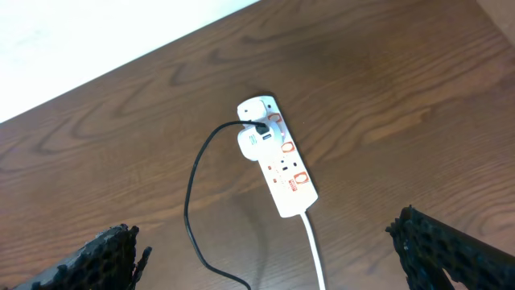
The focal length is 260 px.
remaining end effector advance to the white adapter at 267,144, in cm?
About 29.3cm
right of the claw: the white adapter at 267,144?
Yes
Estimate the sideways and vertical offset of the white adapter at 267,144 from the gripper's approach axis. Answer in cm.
1.7cm to the right, then 9.7cm down
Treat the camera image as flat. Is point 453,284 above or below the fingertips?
Below
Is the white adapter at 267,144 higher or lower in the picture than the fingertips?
Higher
